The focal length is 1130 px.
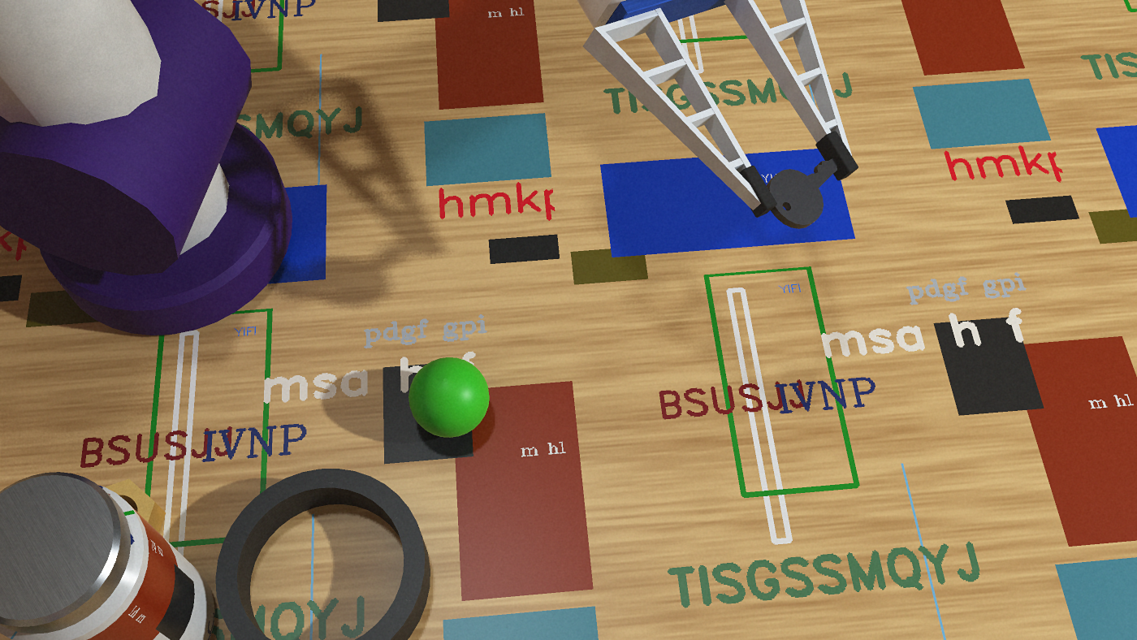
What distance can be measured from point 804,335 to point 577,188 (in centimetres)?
15.3

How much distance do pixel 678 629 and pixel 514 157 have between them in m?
0.283

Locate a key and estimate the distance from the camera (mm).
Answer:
(800,194), 475 mm

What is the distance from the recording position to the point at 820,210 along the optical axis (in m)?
0.475

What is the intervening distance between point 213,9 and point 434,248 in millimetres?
231

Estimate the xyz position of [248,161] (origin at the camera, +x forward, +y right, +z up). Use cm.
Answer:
(61.2, -17.3, 8.6)

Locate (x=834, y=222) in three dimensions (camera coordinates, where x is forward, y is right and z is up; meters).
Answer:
(0.635, 0.149, 0.055)

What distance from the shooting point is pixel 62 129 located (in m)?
0.485

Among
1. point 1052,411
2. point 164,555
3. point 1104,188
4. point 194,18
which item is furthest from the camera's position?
point 1104,188

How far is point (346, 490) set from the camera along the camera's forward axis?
1.762 feet

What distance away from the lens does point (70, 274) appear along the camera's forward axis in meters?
0.578

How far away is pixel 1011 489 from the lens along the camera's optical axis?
56.1 cm

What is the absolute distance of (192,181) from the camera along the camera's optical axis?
52.6 centimetres

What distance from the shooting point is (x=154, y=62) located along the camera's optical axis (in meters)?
0.509

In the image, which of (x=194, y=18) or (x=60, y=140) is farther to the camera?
(x=194, y=18)

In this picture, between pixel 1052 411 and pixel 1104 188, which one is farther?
pixel 1104 188

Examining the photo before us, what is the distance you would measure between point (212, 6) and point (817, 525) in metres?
0.482

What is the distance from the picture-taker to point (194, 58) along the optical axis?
0.528 meters
